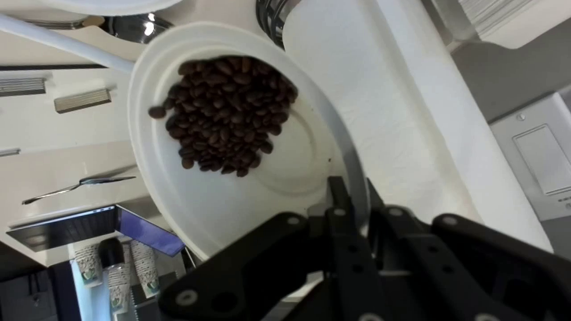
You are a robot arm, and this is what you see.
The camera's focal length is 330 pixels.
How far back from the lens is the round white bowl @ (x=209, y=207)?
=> About 23.9 cm.
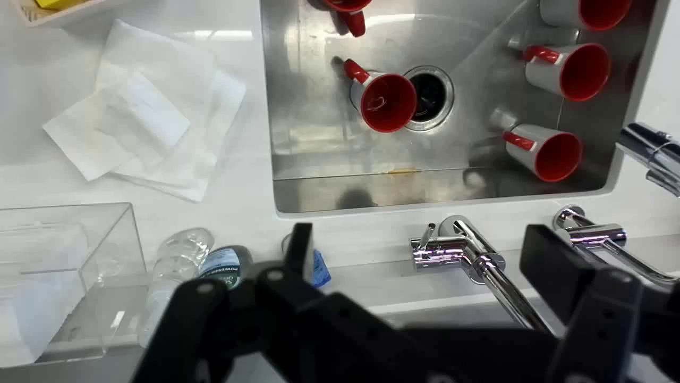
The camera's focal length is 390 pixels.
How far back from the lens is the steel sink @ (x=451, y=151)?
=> About 77.6 cm.
